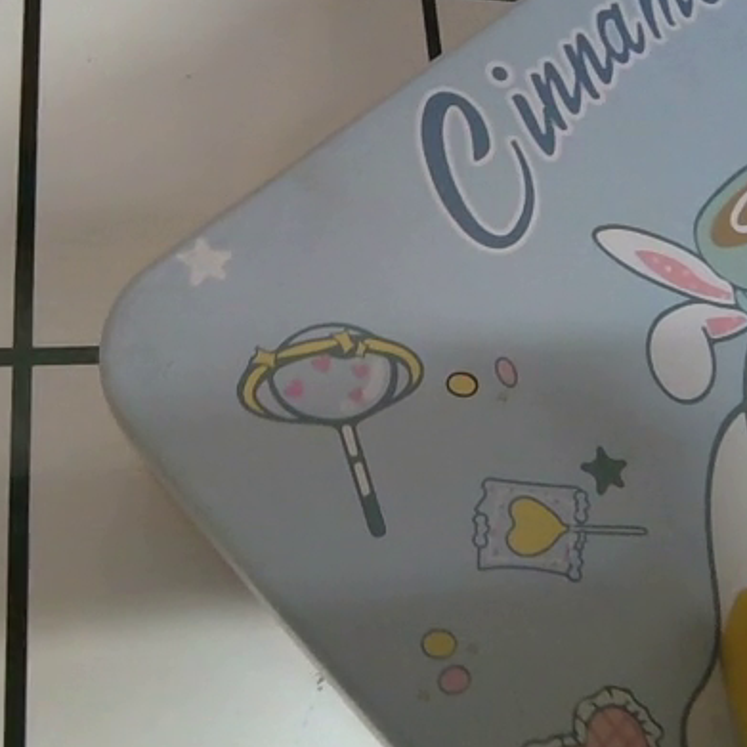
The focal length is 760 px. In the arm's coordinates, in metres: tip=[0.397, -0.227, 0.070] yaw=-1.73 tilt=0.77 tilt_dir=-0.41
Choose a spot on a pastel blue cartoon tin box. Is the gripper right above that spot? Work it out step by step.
Pastel blue cartoon tin box: pixel (532, 369)
Where the gripper would land: (347, 629)
Error right in the picture ≈ 0.020 m
Error up in the picture ≈ 0.032 m
Picture right, in the arm's axes = (cos(yaw), sin(yaw)) = (cos(-1.73), sin(-1.73)) = (-0.159, -0.987)
Picture up, in the arm's axes = (-sin(yaw), cos(yaw)) = (0.987, -0.159)
Move = error right × picture right + error up × picture up = 0.020 × (-0.159, -0.987) + 0.032 × (0.987, -0.159) = (0.028, -0.025) m
Goal = tip + move = (0.397, -0.227) + (0.028, -0.025) = (0.425, -0.252) m
Distance to move = √(0.028² + (-0.025)²) = 0.038 m
Lined up (within 0.02 m)? 0.038 ≥ 0.02, so no
